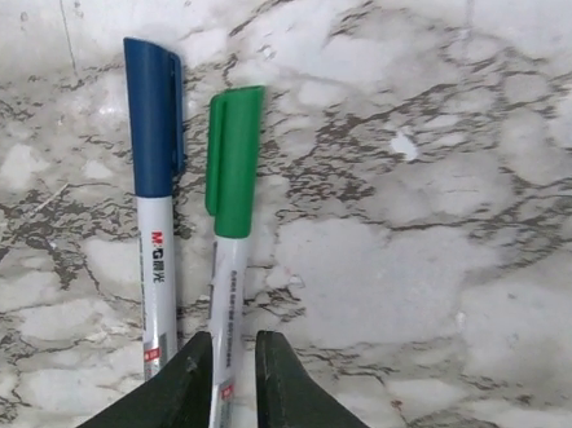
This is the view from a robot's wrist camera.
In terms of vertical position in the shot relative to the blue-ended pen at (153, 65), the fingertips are further down.
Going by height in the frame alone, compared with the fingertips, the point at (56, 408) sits lower.
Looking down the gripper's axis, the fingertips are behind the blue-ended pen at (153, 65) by 5.4cm.
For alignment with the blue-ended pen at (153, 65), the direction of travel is left.
